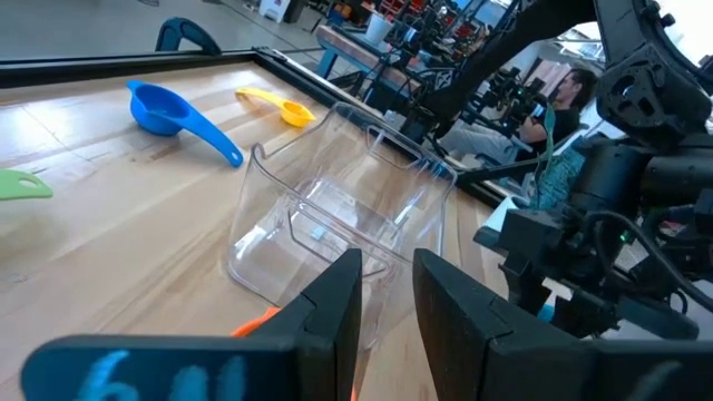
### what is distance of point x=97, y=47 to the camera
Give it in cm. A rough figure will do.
227 centimeters

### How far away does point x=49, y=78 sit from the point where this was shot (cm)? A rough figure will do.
37 centimeters

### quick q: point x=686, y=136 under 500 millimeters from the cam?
yep

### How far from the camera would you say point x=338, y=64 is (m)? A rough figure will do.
2.15 meters

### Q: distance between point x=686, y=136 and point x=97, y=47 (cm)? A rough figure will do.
292 centimeters

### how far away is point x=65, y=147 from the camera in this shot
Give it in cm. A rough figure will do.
31 centimeters

